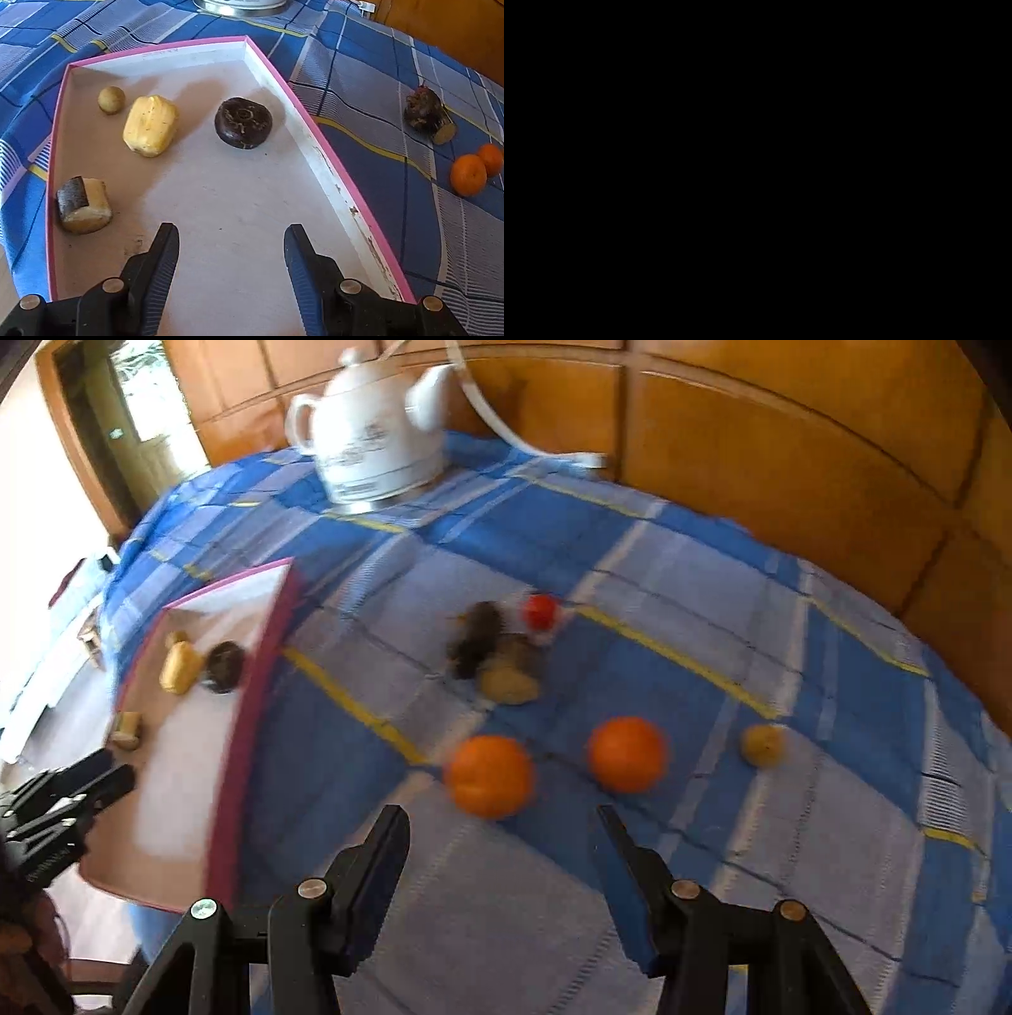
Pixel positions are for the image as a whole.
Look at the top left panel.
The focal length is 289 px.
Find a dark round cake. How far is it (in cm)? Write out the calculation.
Location: (243, 122)
Edges: (216, 113), (269, 134)
Span in the image = √((269 - 216)² + (134 - 113)²) = 57 px
True span ≈ 4.3 cm
Distance = focal length × true span / span in the image = 289 × 4.3 / 57 = 21.8 cm
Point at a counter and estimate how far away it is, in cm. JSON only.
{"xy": [148, 11], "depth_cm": 36.8}
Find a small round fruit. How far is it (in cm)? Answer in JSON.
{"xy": [112, 100], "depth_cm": 22.5}
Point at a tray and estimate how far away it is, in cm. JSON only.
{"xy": [345, 198], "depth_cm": 17.8}
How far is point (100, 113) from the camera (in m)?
0.234
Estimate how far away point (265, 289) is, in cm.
15.6
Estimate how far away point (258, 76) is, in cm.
27.1
